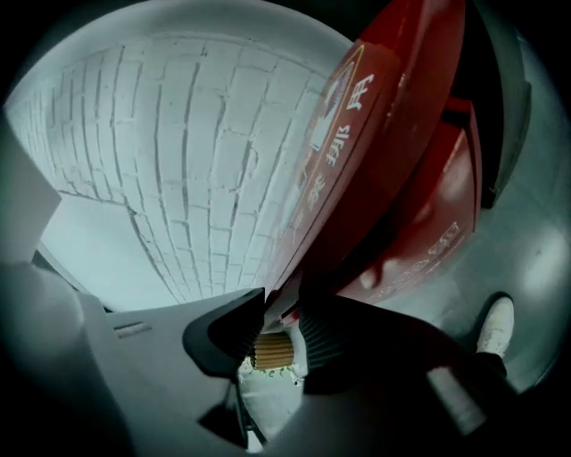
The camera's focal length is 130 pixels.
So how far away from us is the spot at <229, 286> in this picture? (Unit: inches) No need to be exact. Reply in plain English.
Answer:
Around 23 in.
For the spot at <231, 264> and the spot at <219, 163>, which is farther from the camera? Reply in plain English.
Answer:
That's the spot at <231, 264>.
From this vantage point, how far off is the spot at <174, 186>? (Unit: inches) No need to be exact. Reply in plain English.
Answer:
10 in from the camera.
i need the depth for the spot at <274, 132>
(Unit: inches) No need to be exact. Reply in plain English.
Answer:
About 8 in from the camera.
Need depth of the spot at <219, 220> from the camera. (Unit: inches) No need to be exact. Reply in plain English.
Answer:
Around 13 in.
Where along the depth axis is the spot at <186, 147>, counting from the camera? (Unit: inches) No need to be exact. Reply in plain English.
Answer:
8 in or so.
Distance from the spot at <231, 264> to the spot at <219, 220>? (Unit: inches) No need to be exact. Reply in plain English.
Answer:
Estimated: 8 in.
